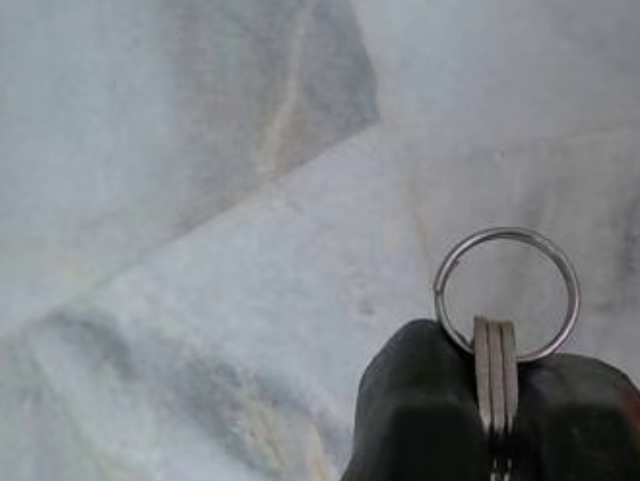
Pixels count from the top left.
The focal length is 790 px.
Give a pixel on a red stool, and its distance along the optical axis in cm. not in view
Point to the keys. [499, 398]
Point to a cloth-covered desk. not in frame
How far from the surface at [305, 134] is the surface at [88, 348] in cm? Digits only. 26.0
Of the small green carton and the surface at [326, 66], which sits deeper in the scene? not in view
